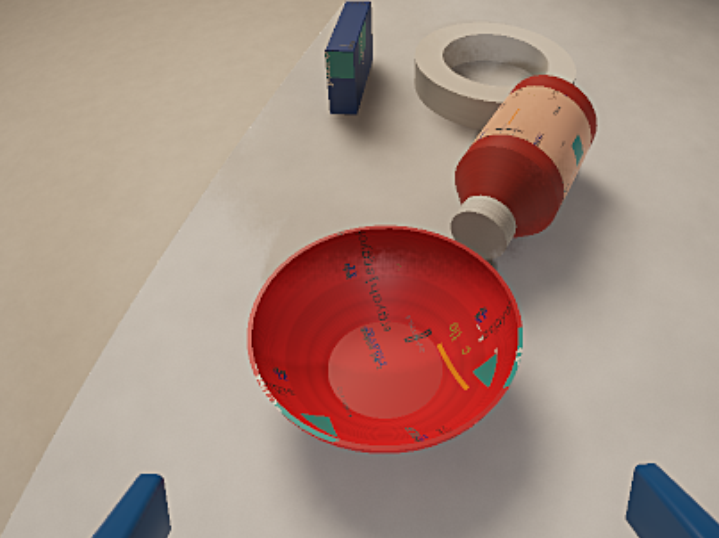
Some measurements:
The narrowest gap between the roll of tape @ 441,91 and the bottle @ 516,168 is 0.008 m.
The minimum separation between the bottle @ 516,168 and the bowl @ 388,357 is 0.017 m.
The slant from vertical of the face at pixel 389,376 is 90 deg.
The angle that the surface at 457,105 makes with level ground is 90 deg.
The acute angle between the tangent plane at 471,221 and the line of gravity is 1 deg.
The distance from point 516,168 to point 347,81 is 0.152 m.
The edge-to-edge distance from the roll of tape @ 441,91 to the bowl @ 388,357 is 0.141 m.
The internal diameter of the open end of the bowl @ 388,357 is 0.111 m.
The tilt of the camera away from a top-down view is 41 deg.
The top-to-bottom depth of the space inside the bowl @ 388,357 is 0.034 m.
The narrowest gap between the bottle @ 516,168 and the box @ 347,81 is 0.096 m.
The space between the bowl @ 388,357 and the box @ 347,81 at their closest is 0.147 m.
